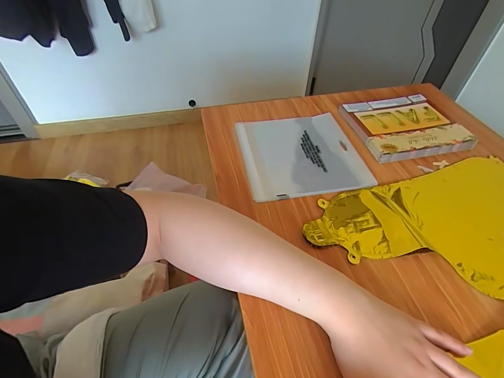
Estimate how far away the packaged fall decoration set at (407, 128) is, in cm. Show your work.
Edge pixels: (339, 106), (476, 142)
Actual size ≈ 27.2 cm
Apparent size = √((476 − 339)² + (142 − 106)²) = 142 px
Focal length ≈ 280 px
Distance from the camera = focal length × actual size ÷ apparent size = 280 × 27.2 ÷ 142 = 53.6 cm
